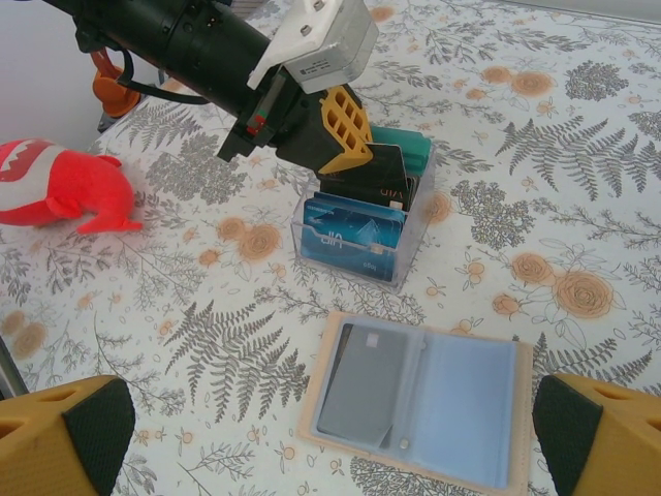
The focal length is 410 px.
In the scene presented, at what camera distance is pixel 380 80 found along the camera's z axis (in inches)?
20.05

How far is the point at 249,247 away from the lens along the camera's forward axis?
41.9 centimetres

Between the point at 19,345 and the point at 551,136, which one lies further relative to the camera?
the point at 19,345

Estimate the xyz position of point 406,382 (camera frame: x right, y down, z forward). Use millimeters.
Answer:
(56, 101, 303)

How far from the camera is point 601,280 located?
1.025 feet

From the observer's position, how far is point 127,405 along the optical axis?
93 mm

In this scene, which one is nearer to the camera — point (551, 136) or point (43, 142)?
point (551, 136)

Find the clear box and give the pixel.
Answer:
(411, 229)

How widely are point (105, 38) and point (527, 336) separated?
352 millimetres

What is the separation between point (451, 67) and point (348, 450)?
43.3cm

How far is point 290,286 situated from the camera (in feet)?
1.25

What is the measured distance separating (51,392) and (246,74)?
224mm

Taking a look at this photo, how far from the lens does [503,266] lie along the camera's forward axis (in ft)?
1.11

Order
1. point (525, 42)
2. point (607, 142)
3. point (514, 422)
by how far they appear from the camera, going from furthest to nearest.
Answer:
point (525, 42) > point (607, 142) > point (514, 422)

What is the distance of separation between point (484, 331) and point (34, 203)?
1.612ft

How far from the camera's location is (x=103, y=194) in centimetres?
45.9

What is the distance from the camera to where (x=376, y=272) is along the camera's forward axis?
351mm

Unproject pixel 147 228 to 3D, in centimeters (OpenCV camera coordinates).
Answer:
(-21.5, -2.1, 47.3)
